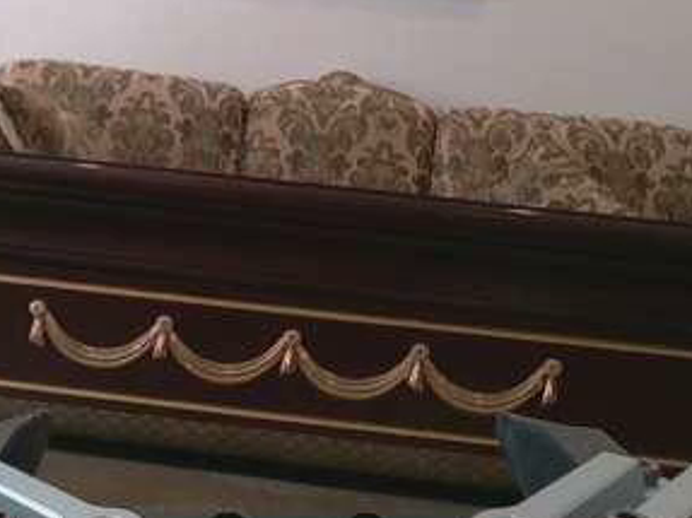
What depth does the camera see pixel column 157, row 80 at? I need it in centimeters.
261.5 centimeters.

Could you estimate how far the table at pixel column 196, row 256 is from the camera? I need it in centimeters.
80.3 centimeters.

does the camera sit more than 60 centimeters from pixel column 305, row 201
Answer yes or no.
Yes.

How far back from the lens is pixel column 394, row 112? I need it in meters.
2.661 meters.

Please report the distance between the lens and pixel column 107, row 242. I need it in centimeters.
79.8 centimeters.

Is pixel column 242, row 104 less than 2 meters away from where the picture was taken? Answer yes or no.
No.

